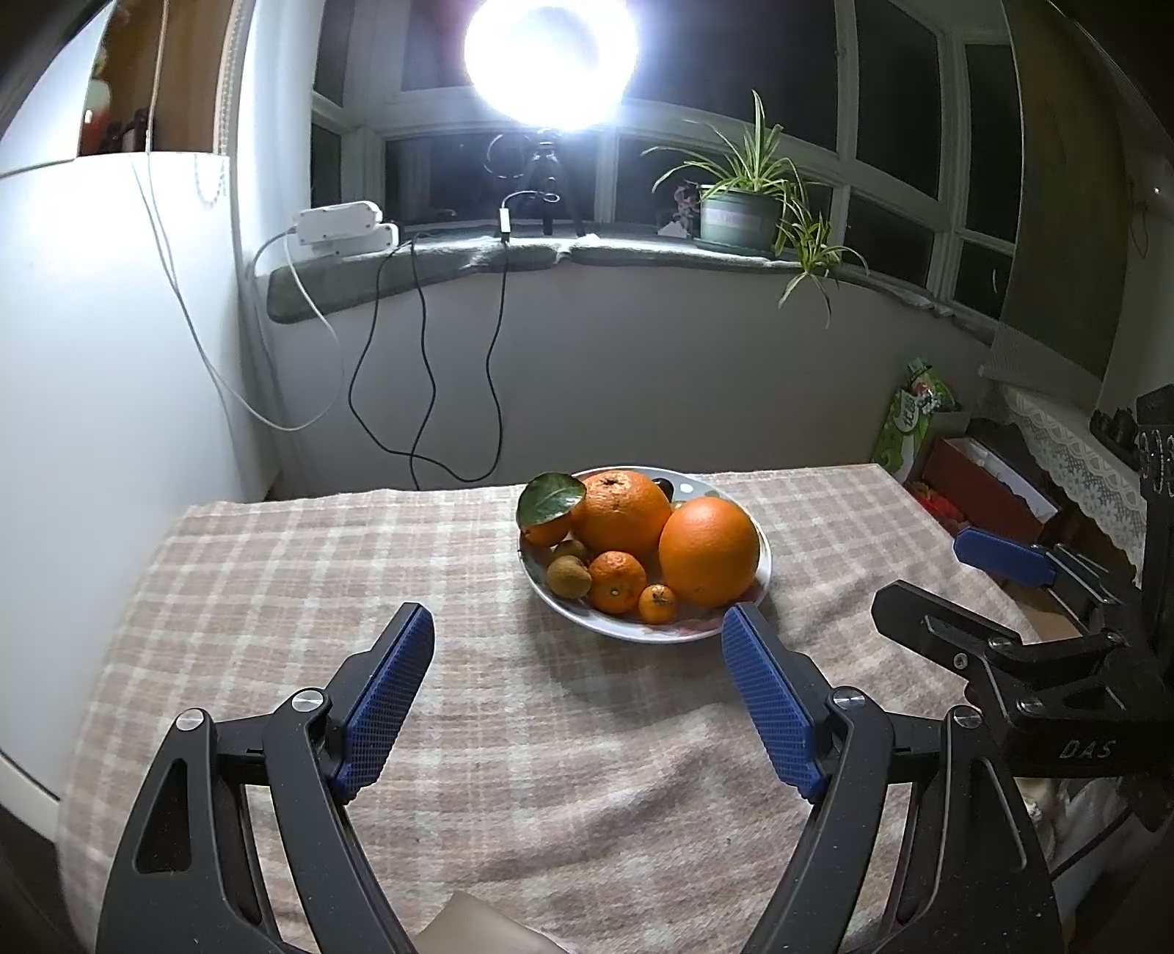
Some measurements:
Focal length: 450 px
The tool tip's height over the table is 136 mm.
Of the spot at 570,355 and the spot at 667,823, the spot at 570,355 is higher.
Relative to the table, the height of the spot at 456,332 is 80 mm.
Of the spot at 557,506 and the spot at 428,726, the spot at 428,726 is lower.
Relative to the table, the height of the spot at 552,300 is 117 mm.
